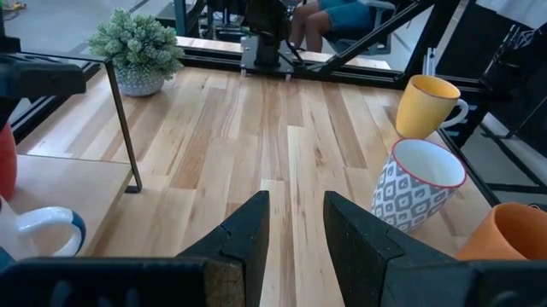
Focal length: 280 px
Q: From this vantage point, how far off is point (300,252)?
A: The depth is 32.9 centimetres.
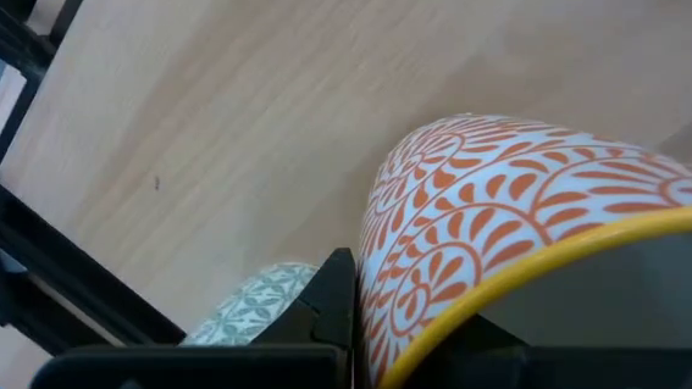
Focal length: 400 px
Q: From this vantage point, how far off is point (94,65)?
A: The depth is 15.8 centimetres.
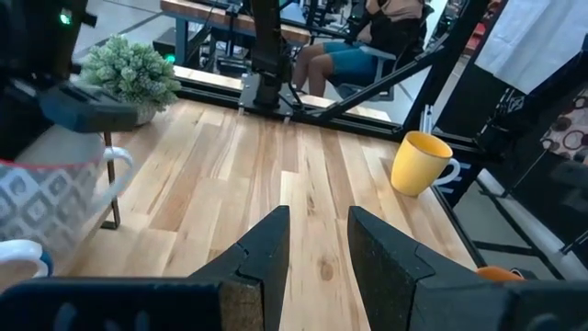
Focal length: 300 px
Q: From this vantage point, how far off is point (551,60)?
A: The depth is 213.1 centimetres.
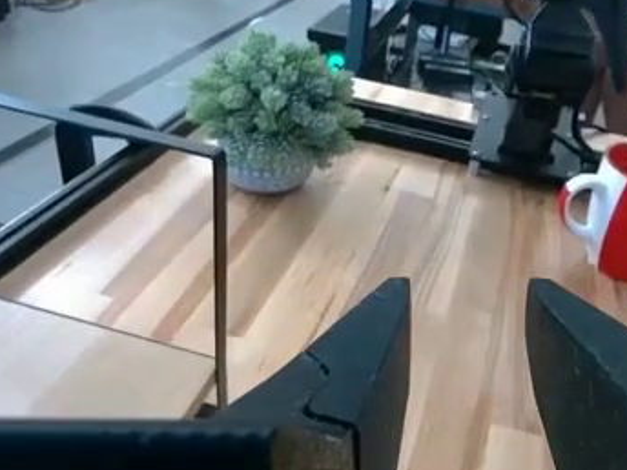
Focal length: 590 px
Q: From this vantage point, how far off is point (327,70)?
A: The depth is 52.7 centimetres.
